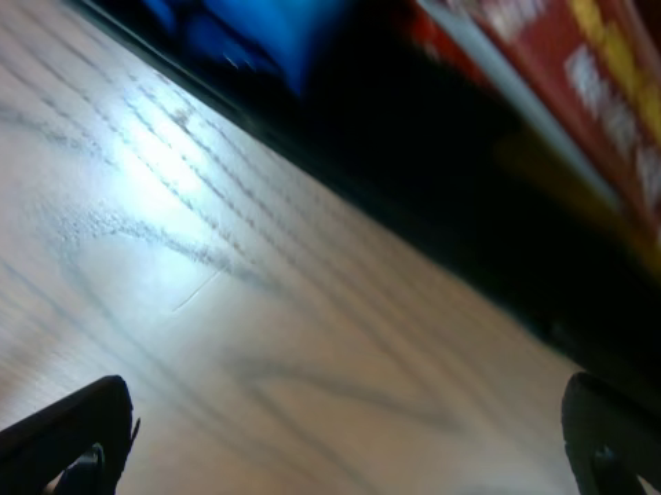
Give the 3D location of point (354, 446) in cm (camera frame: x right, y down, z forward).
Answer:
(1.2, 9.9, 22.1)

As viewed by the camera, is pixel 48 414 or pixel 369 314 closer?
pixel 48 414

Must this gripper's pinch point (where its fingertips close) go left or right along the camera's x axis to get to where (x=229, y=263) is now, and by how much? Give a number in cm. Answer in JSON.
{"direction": "left", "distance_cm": 4.2}

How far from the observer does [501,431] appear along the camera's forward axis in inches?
8.20

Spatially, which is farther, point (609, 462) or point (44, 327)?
point (44, 327)

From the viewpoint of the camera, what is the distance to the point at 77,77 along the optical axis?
5.97 inches

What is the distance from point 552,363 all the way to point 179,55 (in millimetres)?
188

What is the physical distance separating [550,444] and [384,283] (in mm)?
120

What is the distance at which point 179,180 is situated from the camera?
0.546ft

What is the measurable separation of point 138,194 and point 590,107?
0.150 meters

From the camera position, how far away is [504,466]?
219 mm

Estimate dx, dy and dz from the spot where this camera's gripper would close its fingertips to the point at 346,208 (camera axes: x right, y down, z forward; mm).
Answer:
(4, -49, 70)

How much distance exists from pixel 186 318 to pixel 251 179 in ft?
0.235

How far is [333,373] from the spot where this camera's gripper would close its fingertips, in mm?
108

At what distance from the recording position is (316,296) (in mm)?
183

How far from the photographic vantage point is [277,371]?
203 mm

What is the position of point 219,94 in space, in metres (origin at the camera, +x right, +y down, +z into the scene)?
(-0.037, -0.051, 0.150)

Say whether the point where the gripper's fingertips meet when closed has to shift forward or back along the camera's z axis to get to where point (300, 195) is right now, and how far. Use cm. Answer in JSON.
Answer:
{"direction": "forward", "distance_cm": 7.0}

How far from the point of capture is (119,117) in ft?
0.516

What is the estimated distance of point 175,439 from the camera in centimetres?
23.0

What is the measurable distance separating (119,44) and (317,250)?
9.7cm

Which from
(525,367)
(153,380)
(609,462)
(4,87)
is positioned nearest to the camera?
(609,462)

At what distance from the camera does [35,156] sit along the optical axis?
166mm

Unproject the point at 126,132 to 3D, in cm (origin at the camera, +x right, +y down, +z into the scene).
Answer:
(-7.3, -4.1, 15.9)

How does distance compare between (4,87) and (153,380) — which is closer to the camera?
(4,87)

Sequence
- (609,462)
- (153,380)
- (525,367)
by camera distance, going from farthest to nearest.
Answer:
(153,380) > (525,367) > (609,462)

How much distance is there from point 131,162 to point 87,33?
0.044 metres
